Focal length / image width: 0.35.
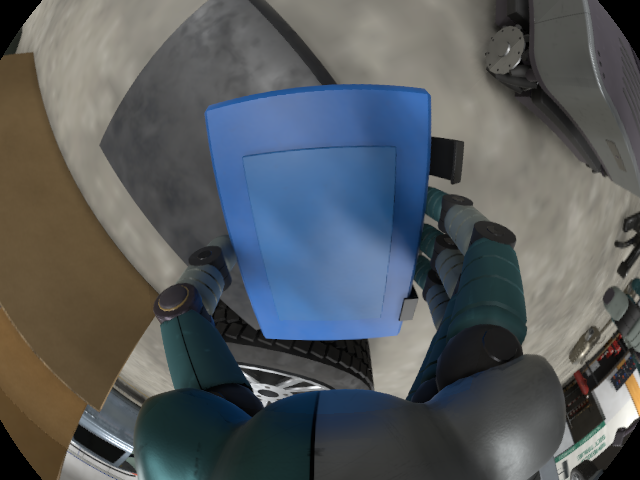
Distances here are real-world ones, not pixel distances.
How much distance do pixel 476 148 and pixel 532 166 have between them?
0.688 ft

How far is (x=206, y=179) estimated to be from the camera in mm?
226

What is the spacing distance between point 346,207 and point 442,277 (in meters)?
0.090

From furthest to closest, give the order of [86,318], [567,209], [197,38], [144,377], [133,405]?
[133,405] → [144,377] → [567,209] → [86,318] → [197,38]

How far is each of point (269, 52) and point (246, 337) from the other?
0.452 metres

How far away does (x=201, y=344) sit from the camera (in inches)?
3.49

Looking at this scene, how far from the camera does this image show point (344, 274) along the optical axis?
19.2 cm

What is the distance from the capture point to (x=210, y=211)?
24.6 centimetres

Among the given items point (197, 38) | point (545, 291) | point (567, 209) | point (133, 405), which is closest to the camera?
point (197, 38)

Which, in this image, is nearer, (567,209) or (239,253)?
(239,253)

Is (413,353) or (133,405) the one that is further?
(133,405)

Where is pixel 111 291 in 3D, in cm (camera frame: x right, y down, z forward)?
(-64.5, 15.9, 45.4)

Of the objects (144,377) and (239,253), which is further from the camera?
(144,377)

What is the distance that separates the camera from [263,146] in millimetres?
144

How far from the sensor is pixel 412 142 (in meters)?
0.137

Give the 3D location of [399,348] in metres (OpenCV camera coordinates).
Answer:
(0.286, 0.390, 0.694)

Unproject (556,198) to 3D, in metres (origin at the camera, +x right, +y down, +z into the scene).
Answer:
(0.717, -0.126, 0.384)

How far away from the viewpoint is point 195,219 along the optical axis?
25.2 centimetres

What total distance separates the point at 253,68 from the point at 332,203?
0.533ft

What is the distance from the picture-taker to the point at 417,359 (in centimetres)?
74.0

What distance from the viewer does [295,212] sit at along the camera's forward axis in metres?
0.165

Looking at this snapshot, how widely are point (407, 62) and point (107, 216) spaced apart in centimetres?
90.9

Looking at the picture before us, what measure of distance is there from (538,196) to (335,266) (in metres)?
0.645
